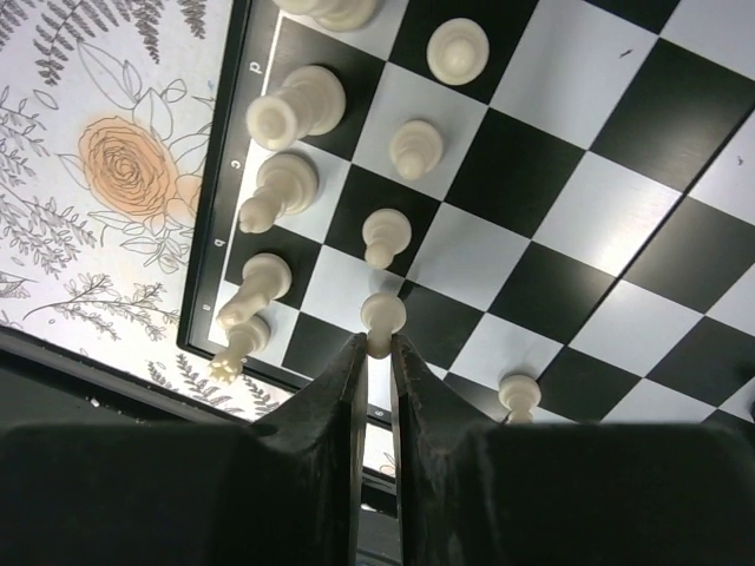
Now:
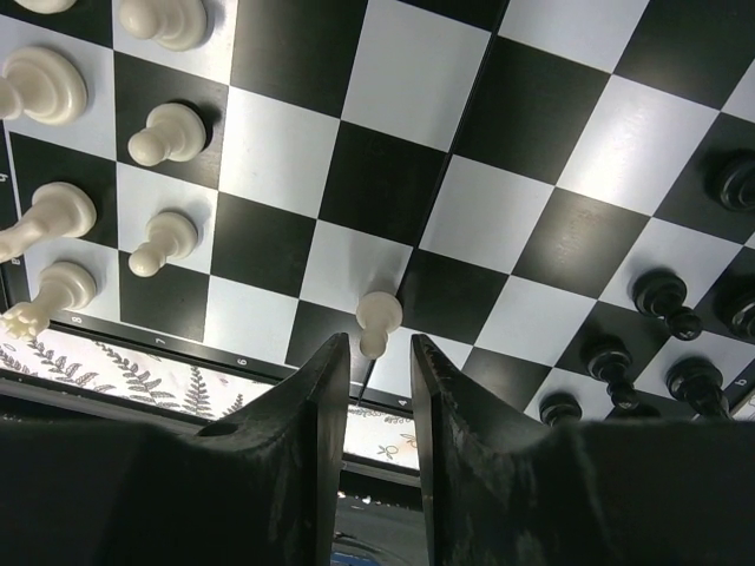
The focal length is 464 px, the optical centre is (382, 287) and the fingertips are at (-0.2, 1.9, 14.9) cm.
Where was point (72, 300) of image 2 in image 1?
[254, 347]
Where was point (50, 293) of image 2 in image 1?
[240, 341]
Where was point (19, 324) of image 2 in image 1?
[222, 371]
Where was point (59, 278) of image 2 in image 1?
[248, 330]
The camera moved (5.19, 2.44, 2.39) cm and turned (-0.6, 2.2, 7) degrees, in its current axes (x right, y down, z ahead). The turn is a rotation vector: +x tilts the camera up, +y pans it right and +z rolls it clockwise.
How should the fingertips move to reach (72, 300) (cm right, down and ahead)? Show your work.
In image 1: (254, 347)
Lens distortion: small
Corrected for the turn = (254, 347) rotated by (0.6, -2.2, -7) degrees = (243, 359)
Shift in x = 243 - 72 = 171 px
Pixels from centre = 243 - 382 = -139 px
Depth = (focal length × move right - pixels from centre × move ahead) / shift = (464 × 5.19 - (-139) × 2.39) / 171 = (2408.16 - (-332.21)) / 171 = 2740.37 / 171 = 16.0 cm
Right of the camera = (x - centre x) × depth / focal length = (72 - 382) × 16.0 / 464 = -10.7 cm
Down from the camera = (y - centre y) × depth / focal length = (300 - 287) × 16.0 / 464 = 0.4 cm
From the fingertips = (right, down, depth) - fingertips = (-10.7, 0.4, 16.0) - (-0.2, 1.9, 14.9) = (-10.5, -1.5, 1.1) cm
Between the fingers? no
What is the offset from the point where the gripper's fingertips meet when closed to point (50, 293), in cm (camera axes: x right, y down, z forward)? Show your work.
In image 1: (240, 341)
Lens distortion: small
Corrected for the turn = (240, 341) rotated by (0.6, -2.2, -7) degrees = (228, 355)
Shift in x = 228 - 50 = 178 px
Pixels from centre = 228 - 382 = -154 px
Depth = (focal length × move right - pixels from centre × move ahead) / shift = (464 × 5.19 - (-154) × 2.39) / 178 = (2408.16 - (-368.06)) / 178 = 2776.22 / 178 = 15.6 cm
Right of the camera = (x - centre x) × depth / focal length = (50 - 382) × 15.6 / 464 = -11.2 cm
Down from the camera = (y - centre y) × depth / focal length = (293 - 287) × 15.6 / 464 = 0.2 cm
From the fingertips = (right, down, depth) - fingertips = (-11.2, 0.2, 15.6) - (-0.2, 1.9, 14.9) = (-11.0, -1.7, 0.7) cm
Between the fingers? no
